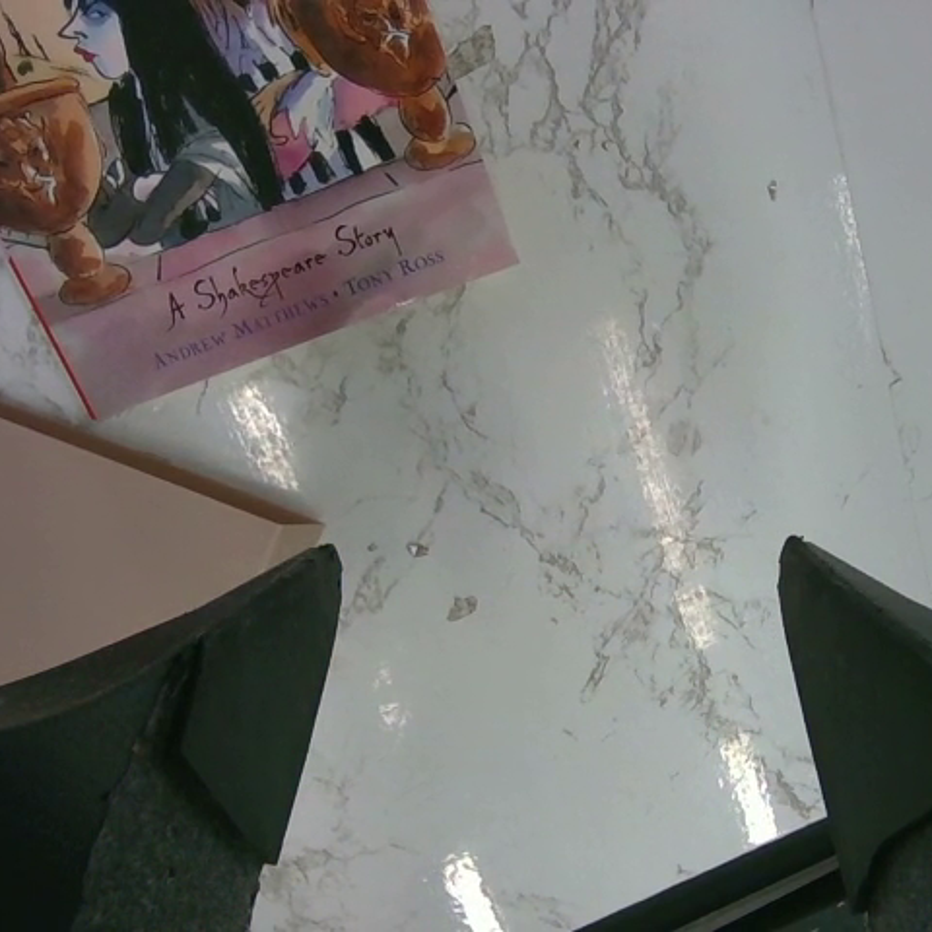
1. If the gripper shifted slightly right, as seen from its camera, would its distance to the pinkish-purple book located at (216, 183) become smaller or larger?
Larger.
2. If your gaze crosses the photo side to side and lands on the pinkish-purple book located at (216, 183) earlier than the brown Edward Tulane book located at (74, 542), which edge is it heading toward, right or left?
Left.
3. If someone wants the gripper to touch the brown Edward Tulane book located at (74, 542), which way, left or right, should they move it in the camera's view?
Left.
